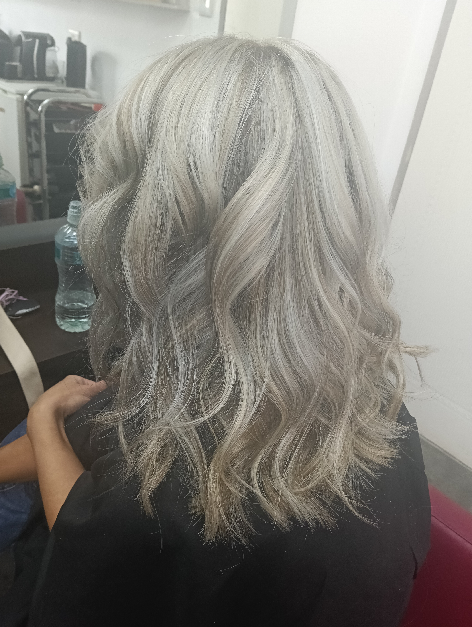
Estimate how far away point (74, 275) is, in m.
0.86
